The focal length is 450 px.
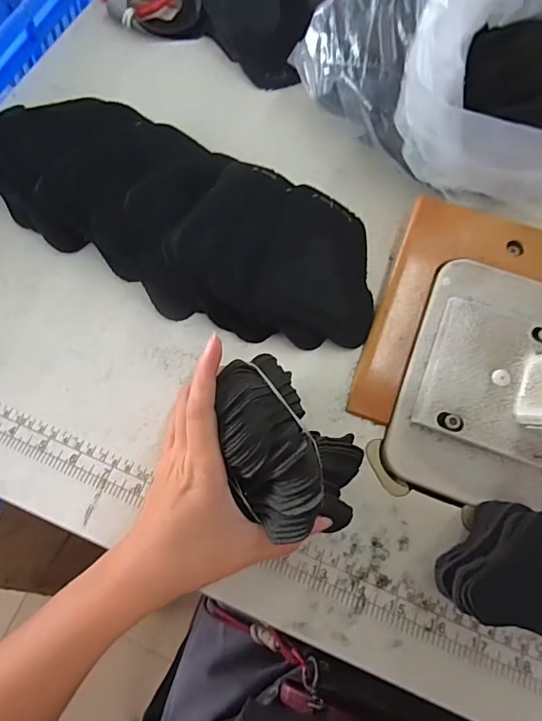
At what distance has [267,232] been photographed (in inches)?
13.20

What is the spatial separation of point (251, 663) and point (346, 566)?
0.611 ft

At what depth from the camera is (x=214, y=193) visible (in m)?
0.32

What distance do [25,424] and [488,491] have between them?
327mm

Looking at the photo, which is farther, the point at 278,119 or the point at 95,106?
the point at 278,119

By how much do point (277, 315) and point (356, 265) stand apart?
0.09m

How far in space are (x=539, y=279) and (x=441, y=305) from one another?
82mm

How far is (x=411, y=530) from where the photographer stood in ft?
1.01

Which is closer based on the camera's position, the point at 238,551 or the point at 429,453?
the point at 238,551

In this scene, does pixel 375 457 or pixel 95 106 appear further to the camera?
pixel 95 106

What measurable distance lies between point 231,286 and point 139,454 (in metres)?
0.14

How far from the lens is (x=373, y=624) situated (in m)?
0.28

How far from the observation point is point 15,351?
328 mm

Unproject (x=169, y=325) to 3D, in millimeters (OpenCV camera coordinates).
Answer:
(-82, -28, 350)

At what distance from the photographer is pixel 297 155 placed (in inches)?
17.50

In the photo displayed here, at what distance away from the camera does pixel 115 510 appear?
29.1 centimetres

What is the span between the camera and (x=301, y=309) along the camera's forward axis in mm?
344

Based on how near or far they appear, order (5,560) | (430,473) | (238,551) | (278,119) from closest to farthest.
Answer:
(238,551), (430,473), (278,119), (5,560)

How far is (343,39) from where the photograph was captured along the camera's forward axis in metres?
0.39

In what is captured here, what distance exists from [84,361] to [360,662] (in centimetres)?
27.4

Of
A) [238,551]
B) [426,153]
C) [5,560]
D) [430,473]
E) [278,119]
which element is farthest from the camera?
[5,560]

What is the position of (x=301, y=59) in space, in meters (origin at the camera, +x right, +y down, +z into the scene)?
(0.026, -0.278, 0.424)

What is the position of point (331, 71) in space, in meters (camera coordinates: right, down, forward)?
(0.050, -0.249, 0.399)
